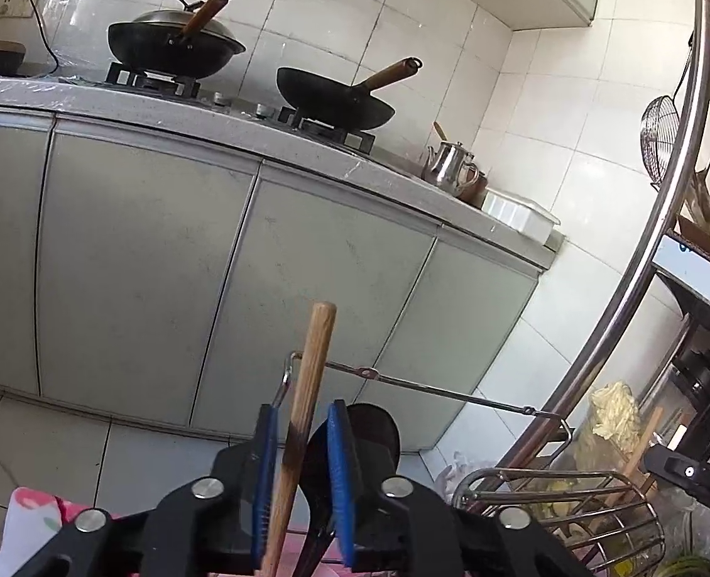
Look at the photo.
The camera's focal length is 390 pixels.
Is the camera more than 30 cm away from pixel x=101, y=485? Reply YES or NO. YES
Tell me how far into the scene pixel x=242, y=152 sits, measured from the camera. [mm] roughly 622 mm
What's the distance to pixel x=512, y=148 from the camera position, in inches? roughly 45.8 in
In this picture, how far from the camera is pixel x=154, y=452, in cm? roughly 79.9 cm
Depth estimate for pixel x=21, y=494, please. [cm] roughly 19.3 cm
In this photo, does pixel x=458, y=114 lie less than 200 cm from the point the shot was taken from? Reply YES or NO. YES
